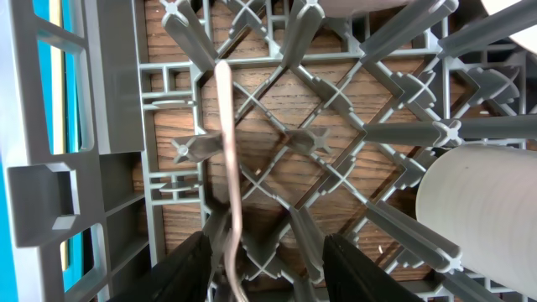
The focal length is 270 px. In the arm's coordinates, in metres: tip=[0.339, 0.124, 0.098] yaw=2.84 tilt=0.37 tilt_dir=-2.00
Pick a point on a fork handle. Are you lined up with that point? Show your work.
Fork handle: pixel (226, 126)
Where the gripper would land: (259, 191)
Gap right in the picture ~ -0.020 m
Gap up in the picture ~ 0.045 m
Picture right, in the arm's axes = (cos(yaw), sin(yaw)) = (cos(2.84), sin(2.84)) = (-0.955, 0.297)
Picture up, in the arm's axes = (-sin(yaw), cos(yaw)) = (-0.297, -0.955)
Move = gap right * picture right + gap up * picture up = -0.020 * (-0.955, 0.297) + 0.045 * (-0.297, -0.955) = (0.006, -0.049) m
Goal = tip + move = (0.339, 0.124) + (0.006, -0.049) = (0.345, 0.075) m
Distance to move = sqrt(0.006**2 + (-0.049)**2) = 0.049 m
Lined up (within 0.02 m)? 0.049 >= 0.02, so no
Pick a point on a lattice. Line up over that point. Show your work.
Lattice: pixel (368, 133)
Where the gripper would land: (259, 191)
Gap right in the picture ~ 0.068 m
Gap up in the picture ~ 0.041 m
Picture right, in the arm's axes = (cos(yaw), sin(yaw)) = (cos(2.84), sin(2.84)) = (-0.955, 0.297)
Picture up, in the arm's axes = (-sin(yaw), cos(yaw)) = (-0.297, -0.955)
Move = gap right * picture right + gap up * picture up = 0.068 * (-0.955, 0.297) + 0.041 * (-0.297, -0.955) = (-0.077, -0.019) m
Goal = tip + move = (0.339, 0.124) + (-0.077, -0.019) = (0.262, 0.105) m
Distance to move = sqrt((-0.077)**2 + (-0.019)**2) = 0.079 m
Lined up before moving (within 0.02 m)? 0.079 >= 0.02, so no
